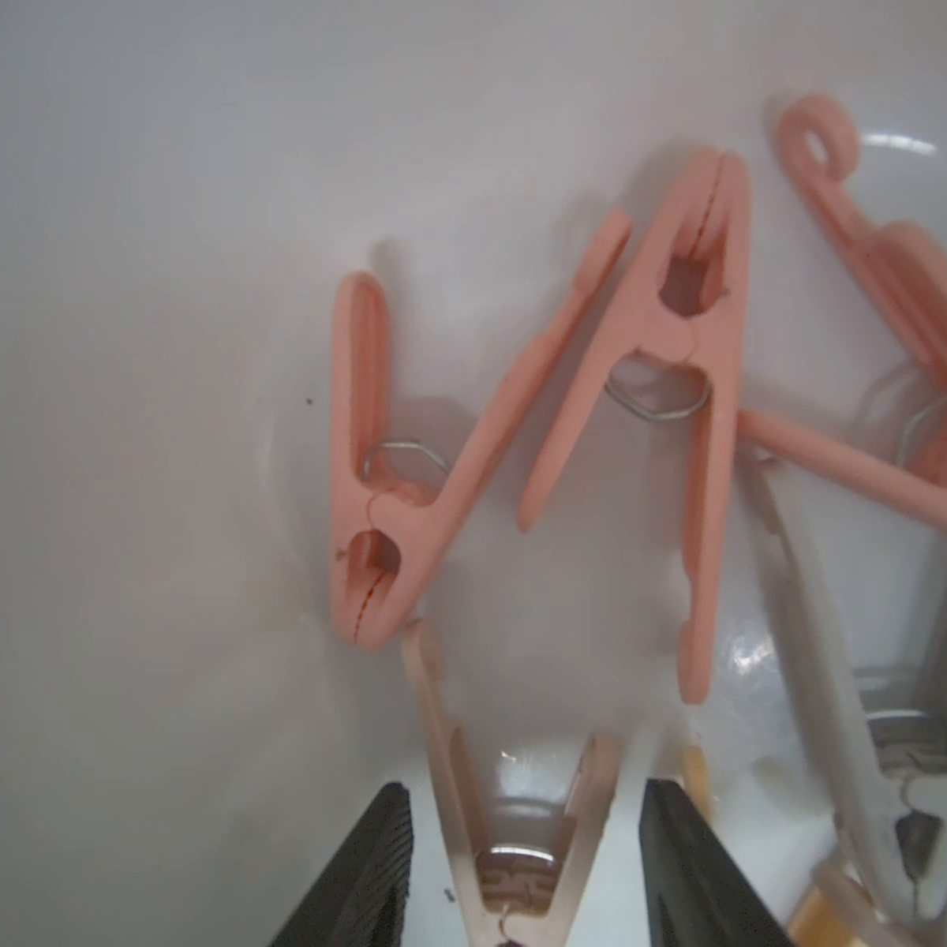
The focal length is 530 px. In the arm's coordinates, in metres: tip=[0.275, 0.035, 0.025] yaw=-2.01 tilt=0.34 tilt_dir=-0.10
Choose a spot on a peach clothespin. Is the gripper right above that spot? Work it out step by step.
Peach clothespin: at (577, 837)
Spot straight below the gripper: (536, 761)
Offset right in the picture: about 0.008 m
Offset up in the picture: about -0.010 m
Picture right, in the arm's axes = (cos(yaw), sin(yaw)) = (cos(-2.01), sin(-2.01)) = (-0.425, -0.905)
Picture up, in the arm's axes = (-sin(yaw), cos(yaw)) = (0.905, -0.425)
Move = offset right * picture right + offset up * picture up = 0.008 * (-0.425, -0.905) + (-0.010) * (0.905, -0.425) = (-0.012, -0.003) m
Goal = tip + move = (0.275, 0.035) + (-0.012, -0.003) = (0.263, 0.032) m
Length of the move = sqrt((-0.012)^2 + (-0.003)^2) = 0.012 m
Lined up (within 0.02 m)? 0.012 < 0.02, so yes
